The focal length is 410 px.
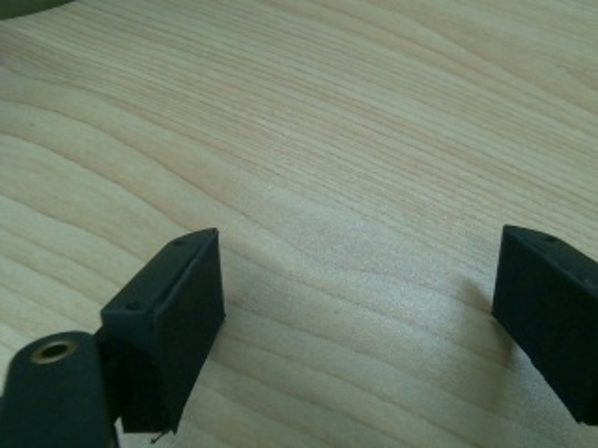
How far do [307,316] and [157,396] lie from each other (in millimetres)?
46

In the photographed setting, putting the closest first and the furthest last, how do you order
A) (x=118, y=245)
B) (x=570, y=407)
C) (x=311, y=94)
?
(x=570, y=407) < (x=118, y=245) < (x=311, y=94)

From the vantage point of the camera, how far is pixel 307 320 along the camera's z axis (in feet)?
0.34

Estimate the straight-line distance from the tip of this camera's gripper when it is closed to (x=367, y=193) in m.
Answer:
0.02

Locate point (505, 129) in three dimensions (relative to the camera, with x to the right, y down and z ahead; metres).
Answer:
(0.070, -0.032, 0.132)

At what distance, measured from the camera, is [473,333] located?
0.10 m

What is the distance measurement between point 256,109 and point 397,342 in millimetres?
89

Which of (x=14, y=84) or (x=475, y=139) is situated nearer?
(x=475, y=139)

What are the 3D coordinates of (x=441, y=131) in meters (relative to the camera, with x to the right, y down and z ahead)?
(0.048, -0.031, 0.133)

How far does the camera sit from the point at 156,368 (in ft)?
0.21

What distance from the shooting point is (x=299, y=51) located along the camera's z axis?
0.508 feet

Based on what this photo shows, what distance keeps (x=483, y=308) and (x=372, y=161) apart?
55mm

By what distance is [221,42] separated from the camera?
0.16 metres

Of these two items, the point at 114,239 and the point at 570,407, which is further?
the point at 114,239

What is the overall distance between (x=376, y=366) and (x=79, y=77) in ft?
0.47

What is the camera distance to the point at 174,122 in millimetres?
139

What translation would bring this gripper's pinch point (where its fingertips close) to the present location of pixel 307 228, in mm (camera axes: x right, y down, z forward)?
(-14, -5, 6)

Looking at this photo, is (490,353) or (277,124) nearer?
(490,353)

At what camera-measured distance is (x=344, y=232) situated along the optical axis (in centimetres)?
11.6

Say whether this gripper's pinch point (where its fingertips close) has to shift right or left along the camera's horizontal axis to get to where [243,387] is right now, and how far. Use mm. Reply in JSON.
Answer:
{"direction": "left", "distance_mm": 29}

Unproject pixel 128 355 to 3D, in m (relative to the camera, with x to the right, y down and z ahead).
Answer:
(-0.026, 0.020, 0.064)

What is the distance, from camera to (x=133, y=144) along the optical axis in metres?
0.14

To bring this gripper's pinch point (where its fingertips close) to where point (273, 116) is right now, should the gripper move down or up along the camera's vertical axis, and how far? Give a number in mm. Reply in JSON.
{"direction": "up", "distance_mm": 43}

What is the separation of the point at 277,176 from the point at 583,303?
0.288 feet

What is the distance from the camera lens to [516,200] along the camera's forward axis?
0.389 ft

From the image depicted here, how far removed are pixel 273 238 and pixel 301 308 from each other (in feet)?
0.07

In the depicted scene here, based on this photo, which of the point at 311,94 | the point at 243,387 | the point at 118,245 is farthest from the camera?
the point at 311,94
